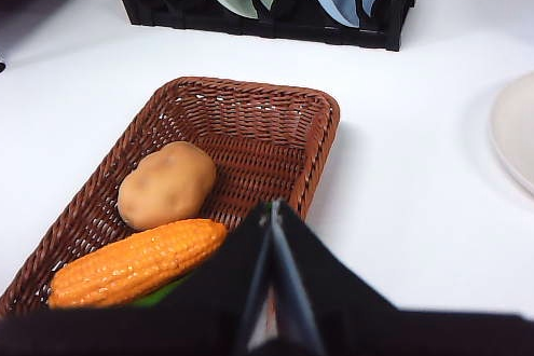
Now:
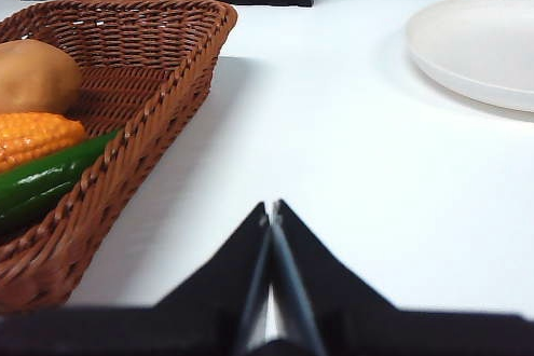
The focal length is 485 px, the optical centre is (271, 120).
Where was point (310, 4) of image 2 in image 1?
[397, 48]
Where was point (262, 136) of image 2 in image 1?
[360, 223]
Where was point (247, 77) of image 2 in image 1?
[344, 147]
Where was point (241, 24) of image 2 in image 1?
[333, 72]
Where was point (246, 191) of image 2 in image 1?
hidden
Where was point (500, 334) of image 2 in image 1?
on the gripper
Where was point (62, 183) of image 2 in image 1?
hidden
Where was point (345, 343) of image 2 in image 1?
on the gripper
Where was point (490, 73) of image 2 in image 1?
out of view
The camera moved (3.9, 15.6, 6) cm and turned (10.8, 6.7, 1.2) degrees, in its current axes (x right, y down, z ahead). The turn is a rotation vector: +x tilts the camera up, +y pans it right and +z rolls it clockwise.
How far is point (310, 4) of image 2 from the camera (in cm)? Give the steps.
Same point in image 1: (397, 48)
Lens distortion: small
With the camera's turn undone = (397, 48) rotated by (-10.8, -6.7, -1.2) degrees = (336, 139)
Shift in y = 139 - 4 = 135 px
Pixels from centre = 139 - 120 = 19 px
Depth = (focal length * move down - pixels from centre * move ahead) / shift = (485 * 15.6 - 19 * 6) / 135 = (7566 - 114) / 135 = 7452 / 135 = 55.2 cm
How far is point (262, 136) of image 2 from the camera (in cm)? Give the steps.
Same point in image 1: (360, 223)
Lens distortion: small
With the camera's turn undone = (360, 223) rotated by (-10.8, -6.7, -1.2) degrees = (309, 320)
Shift in y = 320 - 136 = 184 px
Pixels from centre = 320 - 120 = 200 px
Depth = (focal length * move down - pixels from centre * move ahead) / shift = (485 * 15.6 - 200 * 6) / 184 = (7566 - 1200) / 184 = 6366 / 184 = 34.6 cm
